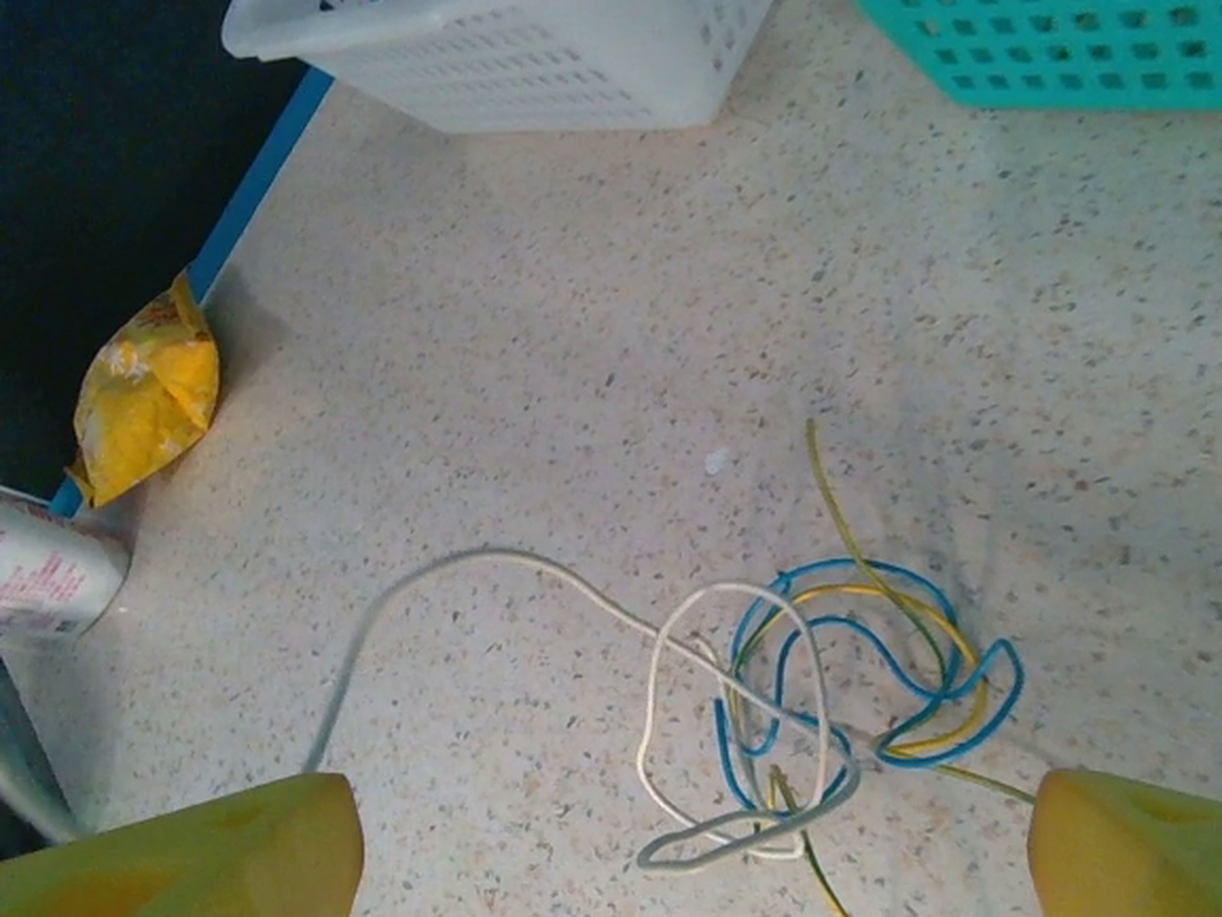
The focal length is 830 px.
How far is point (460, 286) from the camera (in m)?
0.387
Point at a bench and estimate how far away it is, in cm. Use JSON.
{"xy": [638, 310], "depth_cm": 31.5}
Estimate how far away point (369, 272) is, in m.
0.440
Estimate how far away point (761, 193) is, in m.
0.302
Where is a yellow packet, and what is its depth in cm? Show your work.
Position in the image: (147, 397)
Endpoints: (100, 349), (191, 447)
Size in the image = √((191 - 100)² + (447 - 349)²) = 134 px
Actual size ≈ 7.4 cm
Depth = focal length · actual size / size in the image = 830 · 7.4 / 134 = 45.8 cm
